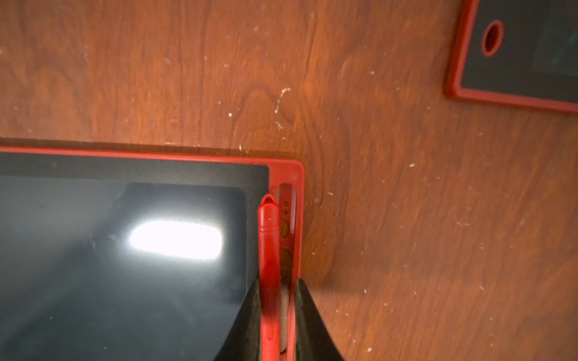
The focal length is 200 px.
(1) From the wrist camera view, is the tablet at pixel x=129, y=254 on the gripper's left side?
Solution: Yep
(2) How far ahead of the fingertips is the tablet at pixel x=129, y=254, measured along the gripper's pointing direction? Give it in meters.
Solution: The approach depth from the fingertips to the tablet at pixel x=129, y=254 is about 0.006 m.
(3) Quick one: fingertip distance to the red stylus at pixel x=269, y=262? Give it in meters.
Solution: From the end effector fingertips to the red stylus at pixel x=269, y=262 it is 0.020 m.
